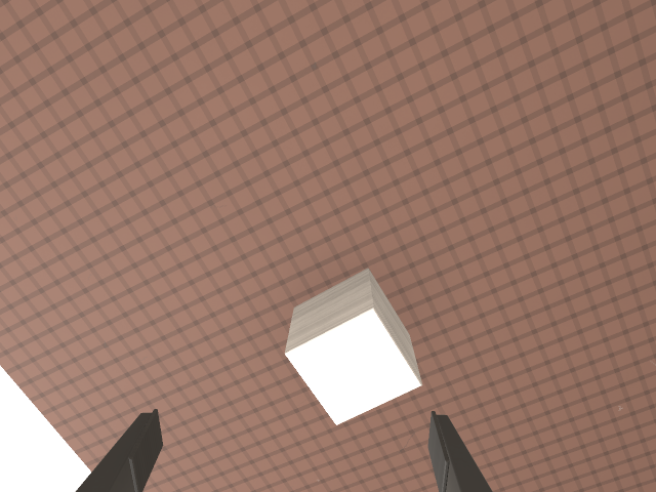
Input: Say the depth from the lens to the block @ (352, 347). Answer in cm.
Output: 20.2 cm
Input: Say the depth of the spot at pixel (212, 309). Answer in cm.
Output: 24.7 cm
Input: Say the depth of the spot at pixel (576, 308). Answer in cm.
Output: 24.1 cm
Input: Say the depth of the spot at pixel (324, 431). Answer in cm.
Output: 27.2 cm
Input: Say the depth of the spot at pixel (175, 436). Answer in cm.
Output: 27.6 cm
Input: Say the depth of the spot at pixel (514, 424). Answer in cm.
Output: 26.6 cm
